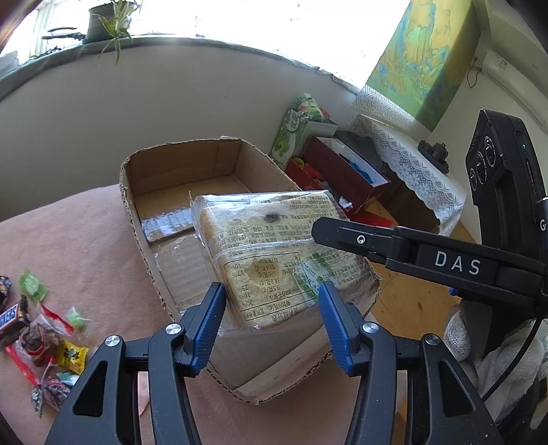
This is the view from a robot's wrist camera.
[request] Can you tell how far the spot at pixel 257,328 is from the camera?
[reply] Looks like 91 mm.
[request] the spot at pixel 263,337 or the spot at pixel 228,376 nearer to camera
[reply] The spot at pixel 228,376 is in front.
[request] Can you estimate how far the spot at pixel 257,328 is from the spot at pixel 186,149?
[reply] About 231 mm, straight-line.
